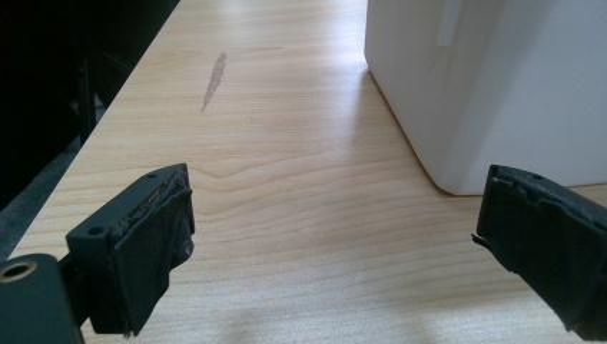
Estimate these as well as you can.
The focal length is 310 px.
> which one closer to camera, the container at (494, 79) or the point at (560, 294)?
point at (560, 294)
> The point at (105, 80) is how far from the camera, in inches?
43.3
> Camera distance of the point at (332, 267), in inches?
5.3
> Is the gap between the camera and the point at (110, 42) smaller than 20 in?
no
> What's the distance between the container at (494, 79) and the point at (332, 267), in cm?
9.5
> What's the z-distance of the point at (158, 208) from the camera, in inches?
2.9
